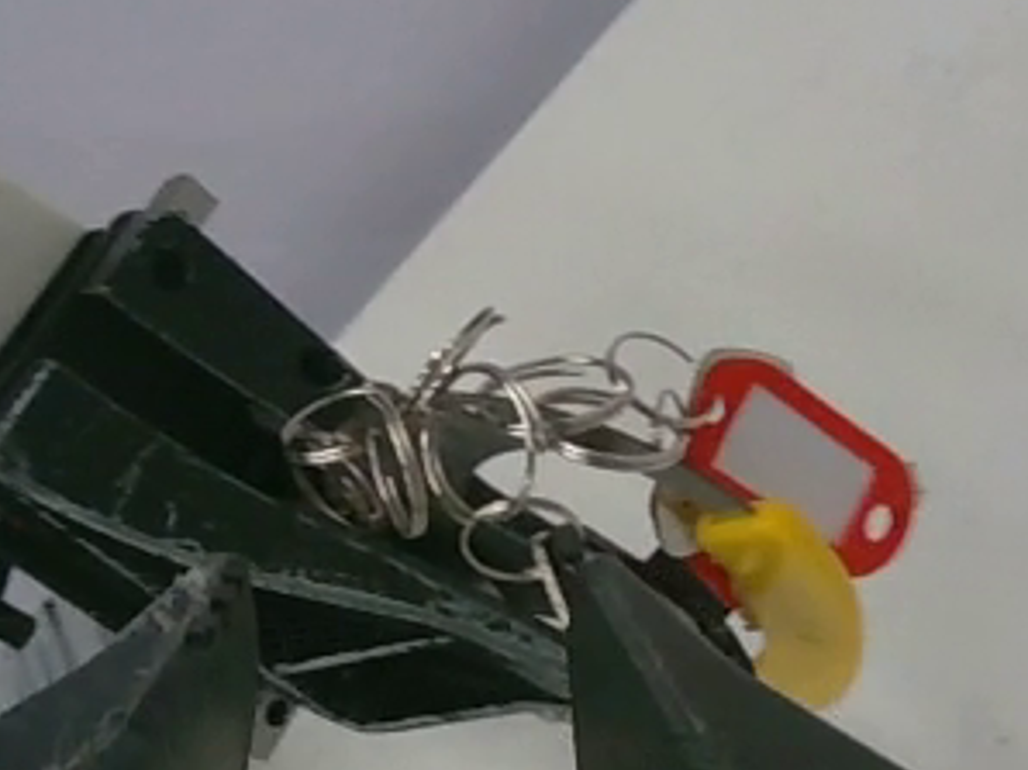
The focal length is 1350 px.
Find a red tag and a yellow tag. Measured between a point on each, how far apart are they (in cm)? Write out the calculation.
Red tag: pixel (784, 447), depth ≈ 20.4 cm
Yellow tag: pixel (791, 585), depth ≈ 20.8 cm
Difference in the image plane ≈ 2.2 cm
Depth difference = 20.8 - 20.4 = 0.4 cm
Distance = sqrt(difference in the image plane^2 + depth difference^2) = sqrt(2.2^2 + 0.4^2) = 2.2 cm
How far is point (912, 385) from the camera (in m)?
0.500
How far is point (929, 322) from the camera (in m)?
0.511
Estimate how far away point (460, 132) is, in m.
0.855
